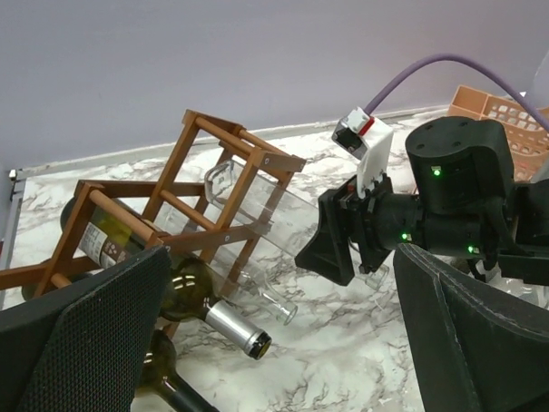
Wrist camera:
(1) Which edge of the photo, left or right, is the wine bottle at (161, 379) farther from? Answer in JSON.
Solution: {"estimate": "right"}
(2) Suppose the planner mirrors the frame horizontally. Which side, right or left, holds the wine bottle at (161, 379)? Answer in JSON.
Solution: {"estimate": "right"}
